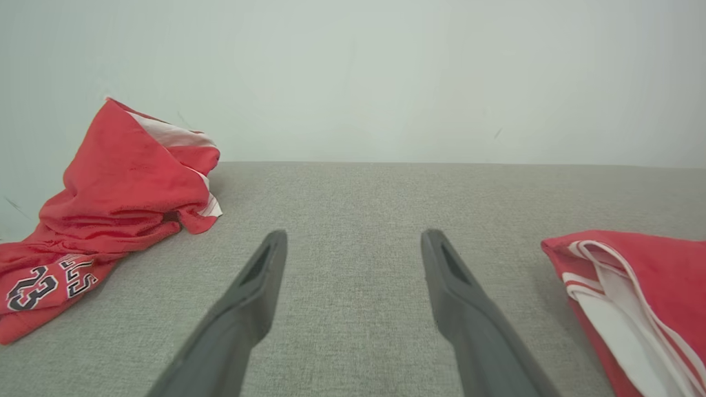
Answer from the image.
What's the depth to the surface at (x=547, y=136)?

~613 mm

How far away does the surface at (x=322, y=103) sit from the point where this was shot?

~604 mm

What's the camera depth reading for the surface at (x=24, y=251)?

~243 mm

